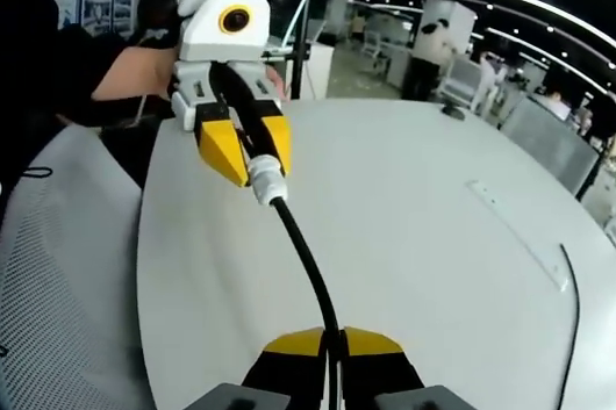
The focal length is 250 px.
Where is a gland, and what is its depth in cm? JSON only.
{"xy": [270, 192], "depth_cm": 13.6}
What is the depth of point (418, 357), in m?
0.20
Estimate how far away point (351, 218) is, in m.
0.33
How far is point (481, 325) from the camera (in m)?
0.23
